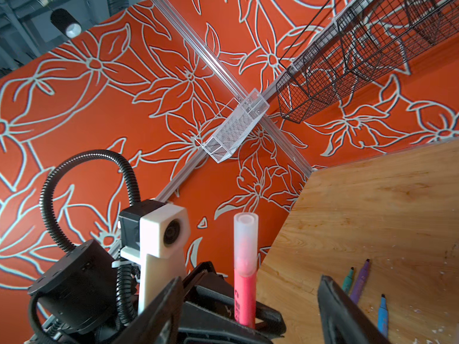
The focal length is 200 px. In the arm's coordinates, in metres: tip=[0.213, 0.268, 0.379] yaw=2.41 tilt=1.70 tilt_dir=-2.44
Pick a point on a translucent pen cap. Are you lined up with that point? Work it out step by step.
Translucent pen cap: pixel (246, 244)
Going straight down, the gripper lands: below the picture
Offset right in the picture ≈ 0.000 m
Offset up in the picture ≈ 0.030 m
Picture right, in the arm's axes = (cos(yaw), sin(yaw)) = (cos(2.41), sin(2.41)) = (-0.744, 0.668)
Picture up, in the arm's axes = (-sin(yaw), cos(yaw)) = (-0.668, -0.744)
Move = offset right * picture right + offset up * picture up = 0.000 * (-0.744, 0.668) + 0.030 * (-0.668, -0.744) = (-0.020, -0.022) m
Goal = tip + move = (0.213, 0.268) + (-0.020, -0.022) = (0.193, 0.246) m
Distance to move = sqrt((-0.020)^2 + (-0.022)^2) = 0.030 m
Lined up (within 0.02 m)? 0.030 >= 0.02, so no
